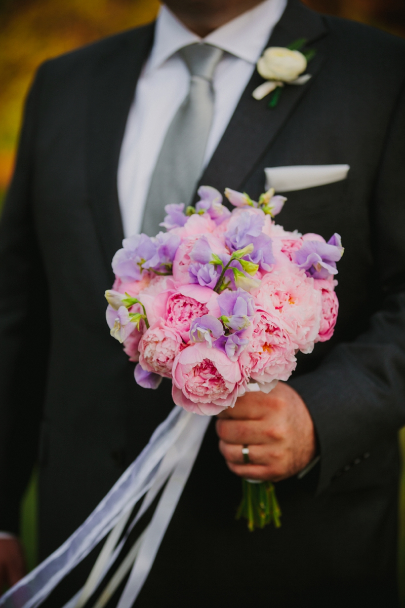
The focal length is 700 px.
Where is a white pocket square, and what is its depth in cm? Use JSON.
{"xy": [304, 176], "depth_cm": 80.4}
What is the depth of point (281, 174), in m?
0.797
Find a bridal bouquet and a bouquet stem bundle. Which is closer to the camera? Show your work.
Bridal bouquet: at (222, 307), depth ≈ 60.3 cm
Bouquet stem bundle: at (258, 504), depth ≈ 79.5 cm
Comparison: 60.3 < 79.5
Closer: bridal bouquet
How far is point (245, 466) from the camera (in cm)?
74.7
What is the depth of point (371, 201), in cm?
82.7
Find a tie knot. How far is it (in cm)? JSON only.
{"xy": [201, 59], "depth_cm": 87.1}
